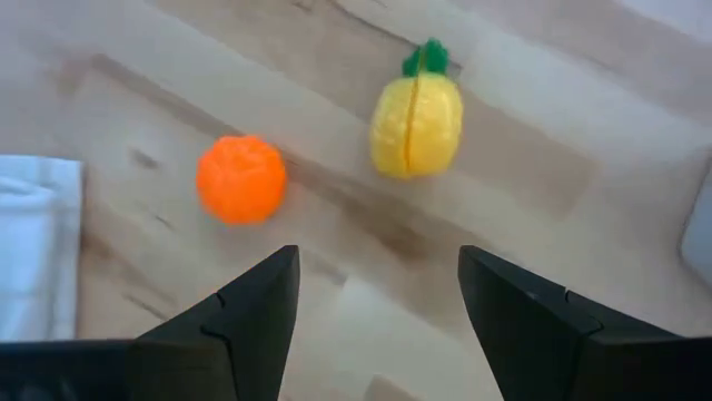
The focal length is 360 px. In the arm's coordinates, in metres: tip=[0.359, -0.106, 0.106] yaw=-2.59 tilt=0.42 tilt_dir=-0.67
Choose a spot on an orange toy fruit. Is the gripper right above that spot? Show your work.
Orange toy fruit: at (240, 177)
Going straight down, the gripper lands at: (400, 236)
Error right in the picture ~ -0.082 m
Error up in the picture ~ 0.033 m
Picture right, in the arm's axes = (cos(yaw), sin(yaw)) = (cos(-2.59), sin(-2.59)) = (-0.852, -0.524)
Picture up, in the arm's axes = (-sin(yaw), cos(yaw)) = (0.524, -0.852)
Move = error right * picture right + error up * picture up = -0.082 * (-0.852, -0.524) + 0.033 * (0.524, -0.852) = (0.087, 0.015) m
Target = tip + move = (0.359, -0.106) + (0.087, 0.015) = (0.446, -0.091) m
Length of the move = sqrt(0.087**2 + 0.015**2) = 0.088 m
Lined up (within 0.02 m)? 0.088 >= 0.02, so no
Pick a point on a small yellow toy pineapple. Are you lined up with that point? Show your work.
Small yellow toy pineapple: at (416, 124)
Going straight down, the gripper lands at: (400, 236)
Error right in the picture ~ 0.010 m
Error up in the picture ~ 0.058 m
Picture right, in the arm's axes = (cos(yaw), sin(yaw)) = (cos(-2.59), sin(-2.59)) = (-0.852, -0.524)
Picture up, in the arm's axes = (-sin(yaw), cos(yaw)) = (0.524, -0.852)
Move = error right * picture right + error up * picture up = 0.010 * (-0.852, -0.524) + 0.058 * (0.524, -0.852) = (0.022, -0.055) m
Target = tip + move = (0.359, -0.106) + (0.022, -0.055) = (0.381, -0.161) m
Length of the move = sqrt(0.022**2 + (-0.055)**2) = 0.059 m
Lined up (within 0.02 m)? 0.059 >= 0.02, so no
